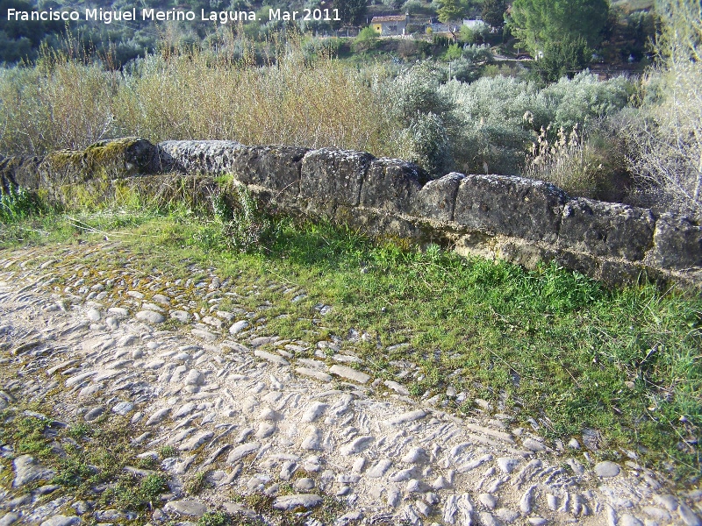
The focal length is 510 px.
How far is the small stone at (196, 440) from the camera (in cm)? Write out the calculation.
Opposite edges: (181, 450), (211, 431)
Actual span ~ 17.3 cm
Apparent span = sqrt((211 - 181)**2 + (450 - 431)**2) = 36 px
Depth = focal length * actual span / apparent span = 510 * 17.3 / 36 = 245.1 cm
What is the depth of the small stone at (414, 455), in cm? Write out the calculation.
Opposite edges: (403, 457), (426, 457)
Actual span ~ 10.4 cm
Apparent span = 426 - 403 = 23 px
Depth = focal length * actual span / apparent span = 510 * 10.4 / 23 = 230.6 cm
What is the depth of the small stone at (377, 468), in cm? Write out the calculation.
Opposite edges: (370, 477), (390, 460)
Actual span ~ 11.8 cm
Apparent span = sqrt((390 - 370)**2 + (477 - 460)**2) = 26 px
Depth = focal length * actual span / apparent span = 510 * 11.8 / 26 = 231.5 cm
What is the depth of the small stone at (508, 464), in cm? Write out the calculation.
Opposite edges: (496, 463), (518, 463)
Actual span ~ 9.6 cm
Apparent span = 518 - 496 = 22 px
Depth = focal length * actual span / apparent span = 510 * 9.6 / 22 = 222.5 cm
